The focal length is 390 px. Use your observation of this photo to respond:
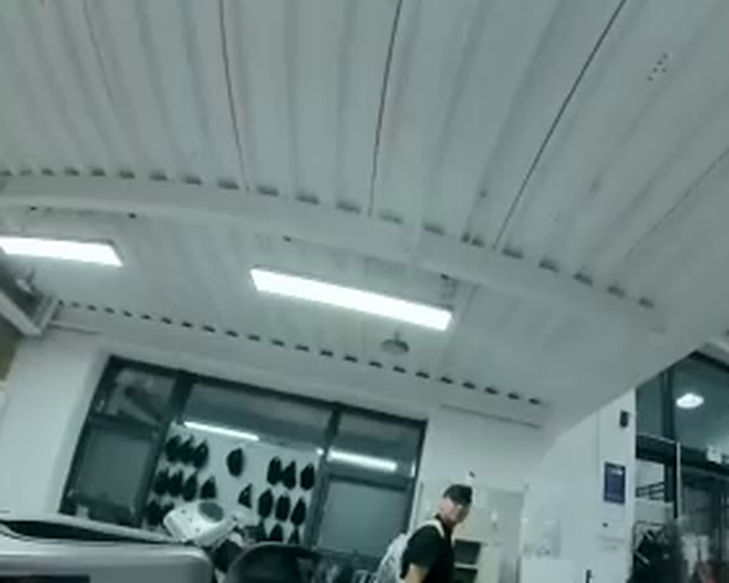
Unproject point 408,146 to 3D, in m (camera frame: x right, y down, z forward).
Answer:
(0.179, -0.683, 1.941)

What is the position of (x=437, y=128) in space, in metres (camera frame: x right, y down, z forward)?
(0.285, -0.736, 1.817)

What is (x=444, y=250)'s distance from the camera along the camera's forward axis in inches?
87.65

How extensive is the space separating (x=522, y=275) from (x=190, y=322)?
3.189m

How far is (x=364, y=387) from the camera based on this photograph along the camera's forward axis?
3.698 metres

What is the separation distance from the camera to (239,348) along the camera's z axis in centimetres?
396.5

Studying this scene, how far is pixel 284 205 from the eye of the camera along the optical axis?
2384mm

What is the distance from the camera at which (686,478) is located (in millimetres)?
3333

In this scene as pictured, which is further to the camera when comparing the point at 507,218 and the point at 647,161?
the point at 507,218

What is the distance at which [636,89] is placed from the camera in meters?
1.333

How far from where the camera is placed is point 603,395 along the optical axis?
269.6 centimetres

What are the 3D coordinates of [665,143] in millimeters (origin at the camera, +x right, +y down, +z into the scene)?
(1182, -738, 1421)

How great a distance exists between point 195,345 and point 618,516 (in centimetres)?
460.4

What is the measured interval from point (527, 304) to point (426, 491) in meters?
1.894

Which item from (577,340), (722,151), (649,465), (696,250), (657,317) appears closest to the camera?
(722,151)

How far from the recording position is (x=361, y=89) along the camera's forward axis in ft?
5.884

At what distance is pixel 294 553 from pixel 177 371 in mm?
3775

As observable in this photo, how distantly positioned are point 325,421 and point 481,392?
1.572 meters

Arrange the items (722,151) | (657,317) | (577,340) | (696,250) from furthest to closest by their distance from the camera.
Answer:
1. (577,340)
2. (657,317)
3. (696,250)
4. (722,151)

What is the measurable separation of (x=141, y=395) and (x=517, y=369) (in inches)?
149.03

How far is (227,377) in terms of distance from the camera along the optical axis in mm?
4117

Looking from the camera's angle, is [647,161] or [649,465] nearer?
[647,161]

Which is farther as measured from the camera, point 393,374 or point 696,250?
point 393,374
